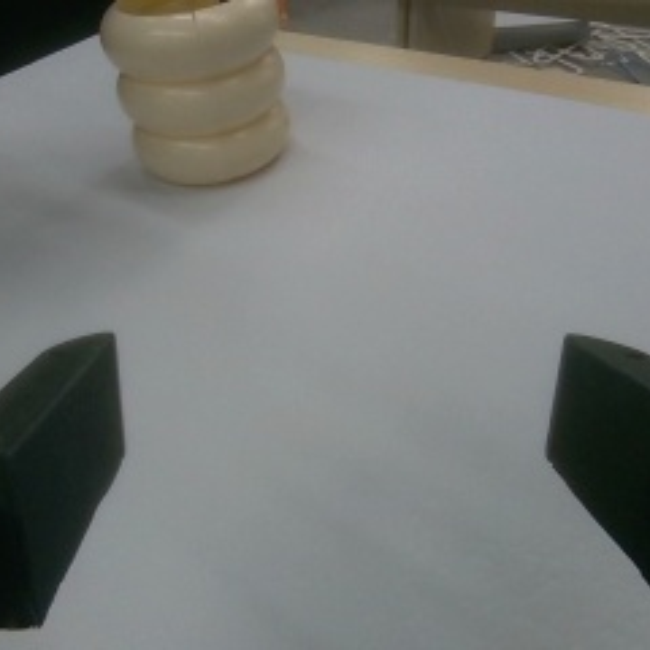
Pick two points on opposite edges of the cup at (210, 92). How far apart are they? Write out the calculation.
Real span ≈ 9.8 cm
Edges: (117, 92), (283, 92)
Span in pixels = 283 - 117 = 166 px
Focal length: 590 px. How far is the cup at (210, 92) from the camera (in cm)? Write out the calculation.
Depth = focal length · real span / span in pixels = 590 · 9.8 / 166 = 34.8 cm
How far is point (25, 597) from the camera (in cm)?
6.7
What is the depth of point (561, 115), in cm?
39.4
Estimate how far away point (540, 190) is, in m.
0.332
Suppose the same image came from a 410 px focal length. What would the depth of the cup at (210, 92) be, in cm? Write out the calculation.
Depth = focal length · real span / span in pixels = 410 · 9.8 / 166 = 24.2 cm
